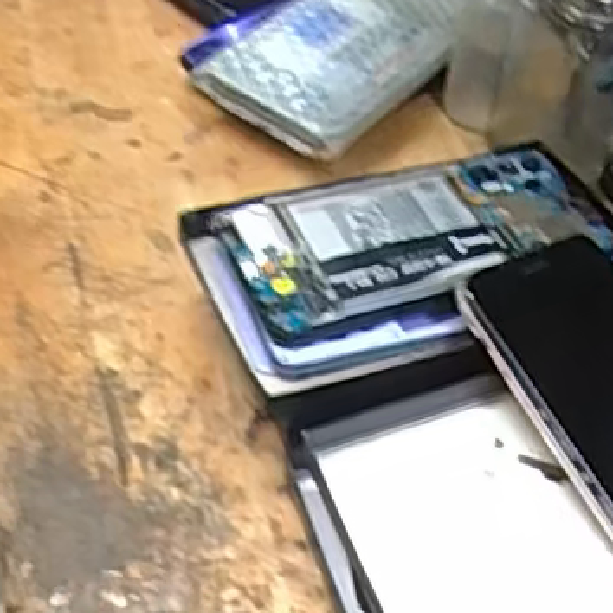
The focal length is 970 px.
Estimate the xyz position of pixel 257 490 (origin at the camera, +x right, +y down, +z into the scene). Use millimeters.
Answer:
(-18, 68, 358)

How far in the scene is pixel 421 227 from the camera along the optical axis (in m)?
0.386

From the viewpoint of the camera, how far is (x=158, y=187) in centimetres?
46.3

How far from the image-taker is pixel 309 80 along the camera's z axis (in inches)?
18.35

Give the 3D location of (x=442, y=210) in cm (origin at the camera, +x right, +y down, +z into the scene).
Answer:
(5.5, -3.9, 39.5)

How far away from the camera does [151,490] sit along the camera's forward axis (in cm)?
35.7

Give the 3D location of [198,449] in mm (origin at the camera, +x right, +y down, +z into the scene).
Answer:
(-41, 54, 370)

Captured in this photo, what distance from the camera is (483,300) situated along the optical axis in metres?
0.352

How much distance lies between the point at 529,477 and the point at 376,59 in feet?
0.738

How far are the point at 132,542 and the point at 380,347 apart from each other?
113 millimetres

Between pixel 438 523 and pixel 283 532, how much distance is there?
0.057m

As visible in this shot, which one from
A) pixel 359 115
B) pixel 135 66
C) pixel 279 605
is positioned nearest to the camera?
pixel 279 605

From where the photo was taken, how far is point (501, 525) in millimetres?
338

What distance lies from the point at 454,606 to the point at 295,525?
0.212 feet

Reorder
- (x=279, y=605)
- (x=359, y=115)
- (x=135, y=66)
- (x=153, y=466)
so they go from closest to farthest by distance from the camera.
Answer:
(x=279, y=605) < (x=153, y=466) < (x=359, y=115) < (x=135, y=66)

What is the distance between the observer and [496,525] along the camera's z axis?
33.8cm

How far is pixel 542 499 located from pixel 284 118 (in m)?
0.210

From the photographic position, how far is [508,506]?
0.340m

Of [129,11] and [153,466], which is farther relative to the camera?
[129,11]

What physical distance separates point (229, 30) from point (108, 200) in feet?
0.368

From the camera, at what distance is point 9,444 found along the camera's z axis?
0.367 metres

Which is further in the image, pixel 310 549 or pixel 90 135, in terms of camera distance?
pixel 90 135

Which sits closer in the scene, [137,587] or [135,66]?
[137,587]
